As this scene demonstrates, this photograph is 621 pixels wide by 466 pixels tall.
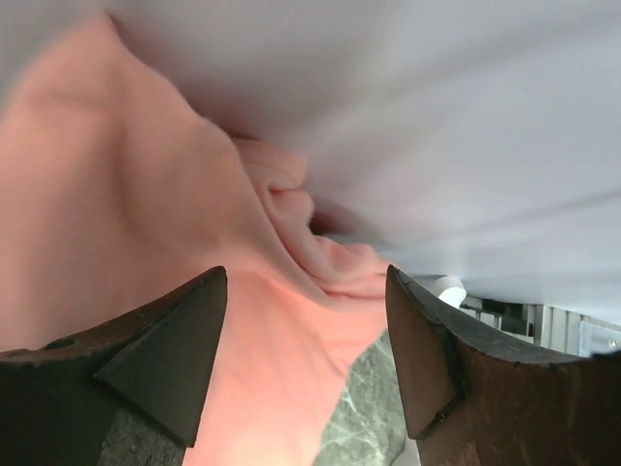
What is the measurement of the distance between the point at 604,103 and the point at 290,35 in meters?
0.09

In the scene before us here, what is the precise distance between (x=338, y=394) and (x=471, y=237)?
0.420ft

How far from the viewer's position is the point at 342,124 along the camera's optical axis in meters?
0.14

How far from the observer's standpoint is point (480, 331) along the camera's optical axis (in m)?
0.09

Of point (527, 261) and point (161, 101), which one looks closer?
point (161, 101)

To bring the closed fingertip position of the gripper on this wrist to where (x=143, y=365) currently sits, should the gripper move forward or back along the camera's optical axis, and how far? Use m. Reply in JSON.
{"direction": "back", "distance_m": 0.068}

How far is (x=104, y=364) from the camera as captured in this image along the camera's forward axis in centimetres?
6.7

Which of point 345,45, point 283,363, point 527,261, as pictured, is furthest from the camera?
point 527,261

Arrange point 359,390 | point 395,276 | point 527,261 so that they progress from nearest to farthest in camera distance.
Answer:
1. point 395,276
2. point 527,261
3. point 359,390

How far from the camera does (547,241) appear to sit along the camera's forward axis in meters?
0.22

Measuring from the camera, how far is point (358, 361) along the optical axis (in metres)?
0.33

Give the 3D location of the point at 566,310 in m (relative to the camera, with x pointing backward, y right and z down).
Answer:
(-0.461, 0.303, 0.096)

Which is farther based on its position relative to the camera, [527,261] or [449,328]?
[527,261]

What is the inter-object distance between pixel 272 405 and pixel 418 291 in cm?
12.1

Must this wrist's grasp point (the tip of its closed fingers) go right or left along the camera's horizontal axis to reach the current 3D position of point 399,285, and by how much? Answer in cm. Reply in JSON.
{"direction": "right", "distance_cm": 3.2}

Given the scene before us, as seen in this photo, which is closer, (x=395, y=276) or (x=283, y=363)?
(x=395, y=276)

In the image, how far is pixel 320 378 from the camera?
8.72 inches

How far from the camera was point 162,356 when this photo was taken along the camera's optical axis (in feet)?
0.30

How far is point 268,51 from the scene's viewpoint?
0.344 ft

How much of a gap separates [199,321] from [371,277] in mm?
100

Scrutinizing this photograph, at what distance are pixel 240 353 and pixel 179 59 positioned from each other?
0.435 feet

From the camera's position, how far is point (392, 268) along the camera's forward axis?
15.3 cm

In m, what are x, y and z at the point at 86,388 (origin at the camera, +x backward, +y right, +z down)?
(-0.062, -0.038, 0.026)

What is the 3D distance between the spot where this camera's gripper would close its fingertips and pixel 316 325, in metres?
0.08

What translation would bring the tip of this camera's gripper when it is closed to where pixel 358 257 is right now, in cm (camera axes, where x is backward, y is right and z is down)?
(-3.9, 2.5, -0.5)

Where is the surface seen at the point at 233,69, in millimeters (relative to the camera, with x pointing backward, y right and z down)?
(-114, -25, -48)

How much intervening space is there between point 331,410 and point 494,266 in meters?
0.17
